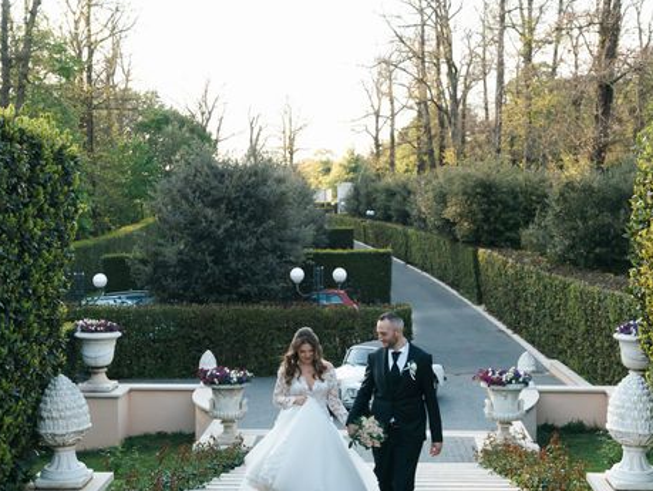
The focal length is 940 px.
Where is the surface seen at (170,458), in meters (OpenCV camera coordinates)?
(-2.11, 2.88, 12.74)

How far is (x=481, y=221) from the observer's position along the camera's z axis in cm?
3630

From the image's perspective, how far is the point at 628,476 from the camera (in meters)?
6.01

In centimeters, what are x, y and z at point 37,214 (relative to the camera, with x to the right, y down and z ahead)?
(-192, -21, 627)

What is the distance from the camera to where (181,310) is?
22143mm

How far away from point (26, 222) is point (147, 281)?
20124mm

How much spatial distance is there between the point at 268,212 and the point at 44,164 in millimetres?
19881

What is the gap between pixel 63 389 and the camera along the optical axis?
6334mm

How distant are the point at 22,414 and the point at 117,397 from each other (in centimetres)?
917

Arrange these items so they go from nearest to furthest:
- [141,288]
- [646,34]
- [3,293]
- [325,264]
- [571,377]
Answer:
[3,293]
[571,377]
[141,288]
[325,264]
[646,34]

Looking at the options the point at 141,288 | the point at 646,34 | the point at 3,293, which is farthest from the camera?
the point at 646,34

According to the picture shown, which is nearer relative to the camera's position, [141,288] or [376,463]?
[376,463]

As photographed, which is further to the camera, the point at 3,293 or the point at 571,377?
the point at 571,377

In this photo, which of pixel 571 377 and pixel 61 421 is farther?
pixel 571 377

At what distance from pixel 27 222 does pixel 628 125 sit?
29.8 m

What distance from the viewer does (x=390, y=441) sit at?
7011mm

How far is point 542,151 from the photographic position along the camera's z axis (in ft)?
142

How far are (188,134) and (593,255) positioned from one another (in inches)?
1425

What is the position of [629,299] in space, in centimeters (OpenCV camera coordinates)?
(548, 98, 1693)

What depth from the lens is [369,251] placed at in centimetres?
3436

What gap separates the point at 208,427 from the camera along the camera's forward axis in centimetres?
1454

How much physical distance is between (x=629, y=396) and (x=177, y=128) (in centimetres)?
5291

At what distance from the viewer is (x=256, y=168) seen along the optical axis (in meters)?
26.1
